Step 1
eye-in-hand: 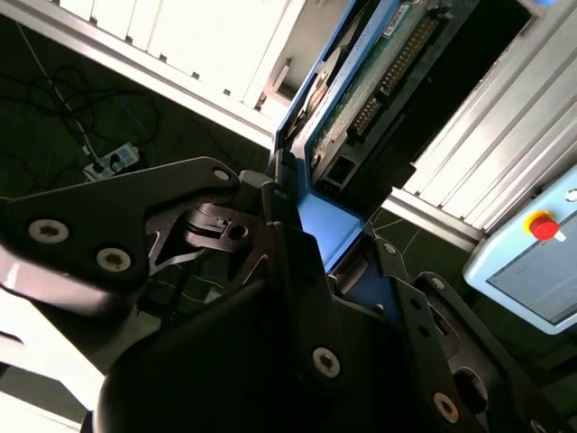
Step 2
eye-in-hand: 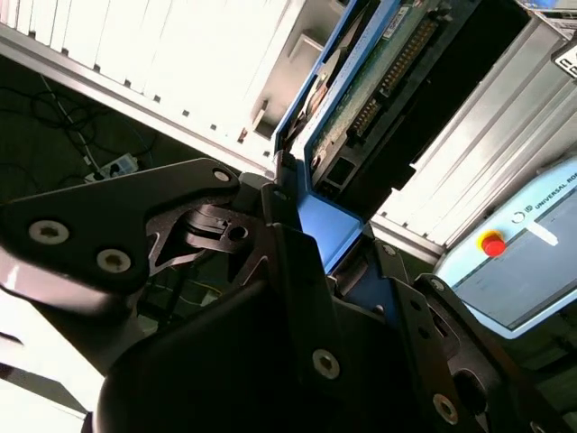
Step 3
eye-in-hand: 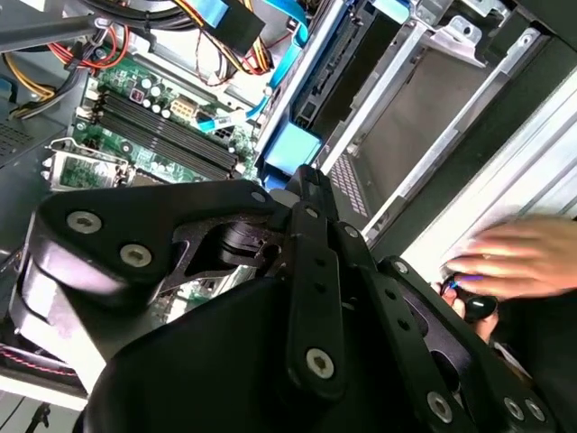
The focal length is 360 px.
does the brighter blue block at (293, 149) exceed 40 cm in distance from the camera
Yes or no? no
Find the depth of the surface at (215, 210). 9.8 cm
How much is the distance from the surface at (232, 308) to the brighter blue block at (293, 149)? 13.3 cm
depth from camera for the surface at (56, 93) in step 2 128.8 cm
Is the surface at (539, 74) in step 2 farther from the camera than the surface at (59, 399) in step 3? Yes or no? yes
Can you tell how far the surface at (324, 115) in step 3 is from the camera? 19.0 cm
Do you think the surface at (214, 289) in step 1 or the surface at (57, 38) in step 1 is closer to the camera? the surface at (57, 38) in step 1
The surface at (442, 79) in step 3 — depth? 24.6 cm
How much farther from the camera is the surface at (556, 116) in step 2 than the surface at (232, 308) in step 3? 38.4 cm
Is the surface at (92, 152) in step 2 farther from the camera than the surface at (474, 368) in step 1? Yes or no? yes
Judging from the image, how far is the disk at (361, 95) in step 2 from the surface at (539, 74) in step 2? 43.7 cm
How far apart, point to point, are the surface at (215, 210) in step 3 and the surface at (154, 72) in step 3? 26.5 cm
